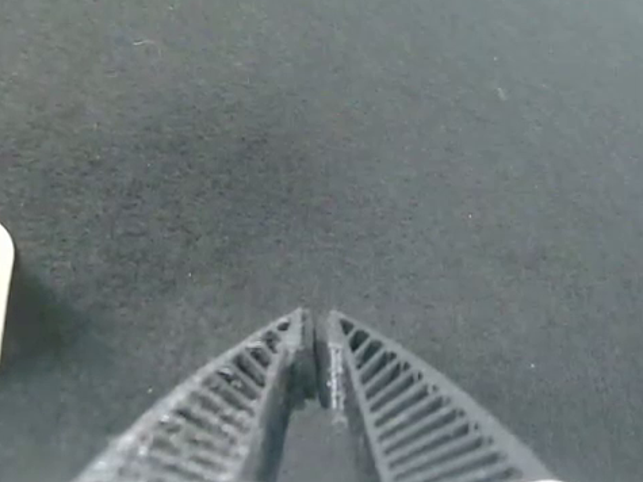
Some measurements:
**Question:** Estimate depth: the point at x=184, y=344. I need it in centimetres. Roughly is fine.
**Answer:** 19 cm.

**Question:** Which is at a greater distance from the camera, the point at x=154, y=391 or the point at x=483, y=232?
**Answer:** the point at x=483, y=232

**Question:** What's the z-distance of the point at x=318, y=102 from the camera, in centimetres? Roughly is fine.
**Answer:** About 26 cm from the camera.

